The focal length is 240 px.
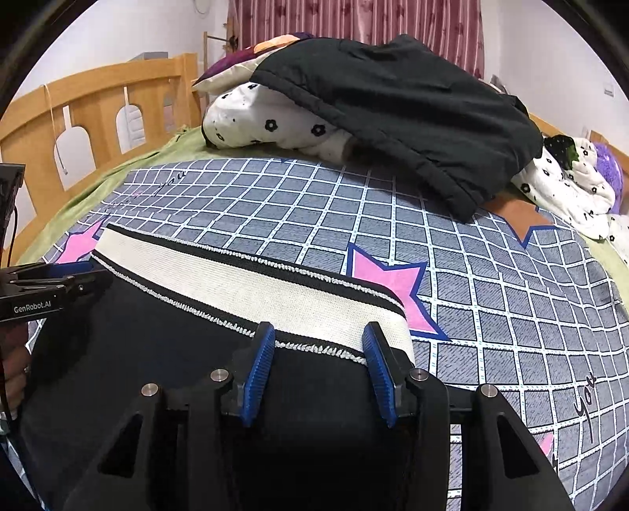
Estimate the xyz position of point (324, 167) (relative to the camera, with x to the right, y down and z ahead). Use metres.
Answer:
(0.010, -0.166, 0.377)

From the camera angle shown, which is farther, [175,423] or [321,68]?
[321,68]

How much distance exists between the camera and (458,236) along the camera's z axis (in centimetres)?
26.1

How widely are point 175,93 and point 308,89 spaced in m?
0.82

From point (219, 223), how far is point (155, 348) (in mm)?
193

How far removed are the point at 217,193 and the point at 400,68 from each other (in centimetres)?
36.3

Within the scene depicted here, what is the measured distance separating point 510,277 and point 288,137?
0.43 metres

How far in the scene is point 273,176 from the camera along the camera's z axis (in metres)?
0.36

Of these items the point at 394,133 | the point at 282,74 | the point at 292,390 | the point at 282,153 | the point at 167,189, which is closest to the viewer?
the point at 292,390

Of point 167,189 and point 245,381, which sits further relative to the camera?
point 167,189

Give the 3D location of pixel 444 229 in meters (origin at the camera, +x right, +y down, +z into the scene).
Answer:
(0.155, -0.048, 0.270)

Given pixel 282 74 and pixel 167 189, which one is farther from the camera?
pixel 167 189

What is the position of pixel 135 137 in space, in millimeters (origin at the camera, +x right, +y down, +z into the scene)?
(-637, -453, 565)

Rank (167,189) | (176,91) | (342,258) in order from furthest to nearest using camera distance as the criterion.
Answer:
1. (176,91)
2. (167,189)
3. (342,258)

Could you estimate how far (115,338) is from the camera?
0.12 m

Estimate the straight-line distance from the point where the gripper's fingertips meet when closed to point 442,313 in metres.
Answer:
0.12

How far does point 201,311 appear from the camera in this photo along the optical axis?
4.97 inches

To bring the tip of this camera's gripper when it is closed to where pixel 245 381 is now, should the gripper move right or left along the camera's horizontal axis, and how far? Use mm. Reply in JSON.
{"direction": "left", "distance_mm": 26}

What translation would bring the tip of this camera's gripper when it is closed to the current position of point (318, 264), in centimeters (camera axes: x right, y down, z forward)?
(-0.2, -4.0, 9.4)

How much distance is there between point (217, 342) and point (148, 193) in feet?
1.36

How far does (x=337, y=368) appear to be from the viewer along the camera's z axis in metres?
0.11

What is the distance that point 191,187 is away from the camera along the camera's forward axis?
14.33 inches

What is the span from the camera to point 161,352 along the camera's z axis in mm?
114

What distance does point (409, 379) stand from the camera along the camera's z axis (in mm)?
72

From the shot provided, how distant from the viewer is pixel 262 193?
33.3 cm

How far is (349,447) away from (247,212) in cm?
28.2

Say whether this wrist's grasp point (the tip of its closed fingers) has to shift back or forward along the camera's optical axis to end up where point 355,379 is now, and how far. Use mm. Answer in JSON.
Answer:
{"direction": "back", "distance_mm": 26}
